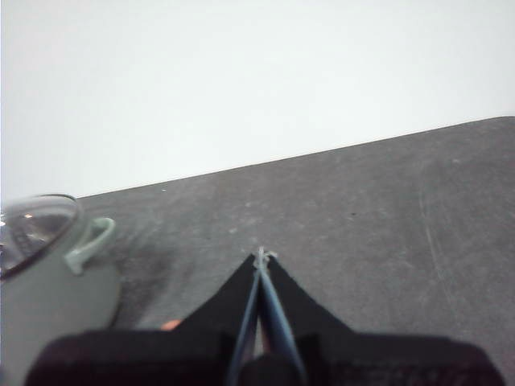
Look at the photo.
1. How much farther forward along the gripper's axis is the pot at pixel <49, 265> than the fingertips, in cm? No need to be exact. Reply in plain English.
The approach depth from the fingertips to the pot at pixel <49, 265> is about 17 centimeters.
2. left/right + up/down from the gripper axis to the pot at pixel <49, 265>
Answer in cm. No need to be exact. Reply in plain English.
The alignment correction needed for the pot at pixel <49, 265> in the gripper's own frame is 20 centimeters to the left and 11 centimeters down.
